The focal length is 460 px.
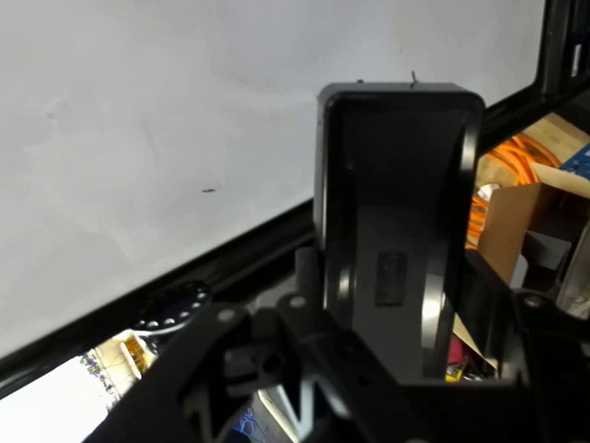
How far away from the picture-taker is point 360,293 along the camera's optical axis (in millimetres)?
157

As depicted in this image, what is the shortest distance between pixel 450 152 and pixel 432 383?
75 mm

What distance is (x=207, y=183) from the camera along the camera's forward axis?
0.314m

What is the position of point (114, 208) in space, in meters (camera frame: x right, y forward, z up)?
(-0.106, 0.275, 0.008)

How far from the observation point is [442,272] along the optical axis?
0.515 ft

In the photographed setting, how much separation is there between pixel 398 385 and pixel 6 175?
226mm

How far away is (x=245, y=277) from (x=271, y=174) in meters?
0.081

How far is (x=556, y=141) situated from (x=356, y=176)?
3.965ft

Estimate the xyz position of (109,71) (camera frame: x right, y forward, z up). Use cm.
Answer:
(-9.8, 24.8, 8.0)

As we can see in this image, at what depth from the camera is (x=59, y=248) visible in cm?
26.3

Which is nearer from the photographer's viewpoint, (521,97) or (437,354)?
(437,354)

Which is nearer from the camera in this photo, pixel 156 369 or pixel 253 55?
pixel 156 369

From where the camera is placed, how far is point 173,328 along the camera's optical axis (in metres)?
0.304

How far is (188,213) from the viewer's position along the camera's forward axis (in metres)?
0.313

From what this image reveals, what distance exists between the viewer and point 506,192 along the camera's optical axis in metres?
0.898

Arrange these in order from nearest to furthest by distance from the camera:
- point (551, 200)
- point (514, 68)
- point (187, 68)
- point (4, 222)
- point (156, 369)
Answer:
1. point (156, 369)
2. point (4, 222)
3. point (187, 68)
4. point (514, 68)
5. point (551, 200)

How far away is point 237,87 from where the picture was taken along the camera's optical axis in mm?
303

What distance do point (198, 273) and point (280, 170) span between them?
0.324 feet

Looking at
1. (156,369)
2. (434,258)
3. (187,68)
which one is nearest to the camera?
(156,369)

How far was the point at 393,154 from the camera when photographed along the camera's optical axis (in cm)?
14.2

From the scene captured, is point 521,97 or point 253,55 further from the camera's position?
point 521,97

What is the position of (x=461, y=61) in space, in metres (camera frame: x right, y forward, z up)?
(0.178, 0.498, 0.171)

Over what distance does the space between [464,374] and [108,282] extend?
3.905 ft
